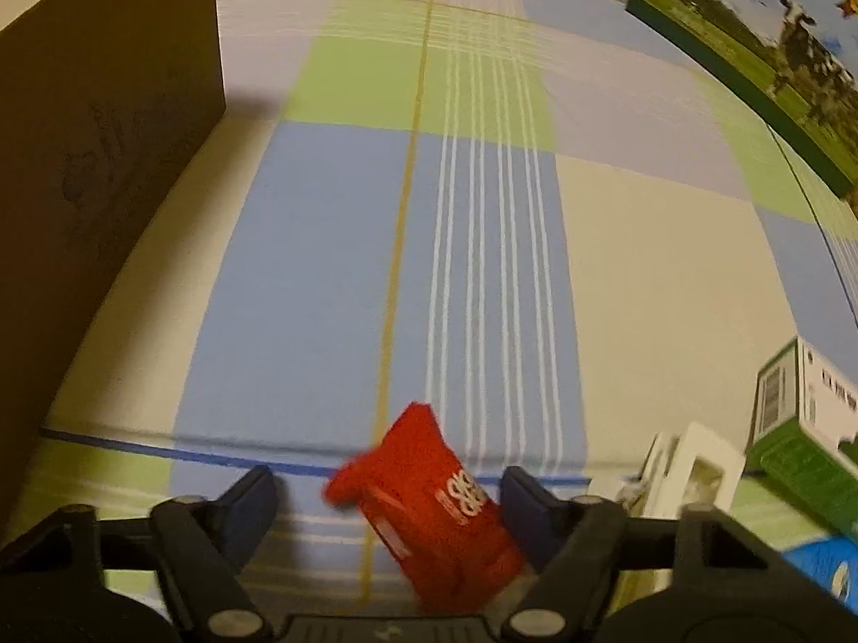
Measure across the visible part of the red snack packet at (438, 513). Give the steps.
Physical size: about 3.4 cm
Edges: (391, 556), (475, 480)
Apparent size = sqrt((475 - 391)^2 + (556 - 480)^2) = 113 px
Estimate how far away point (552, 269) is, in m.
0.211
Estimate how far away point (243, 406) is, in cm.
17.0
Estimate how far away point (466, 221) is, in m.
0.218
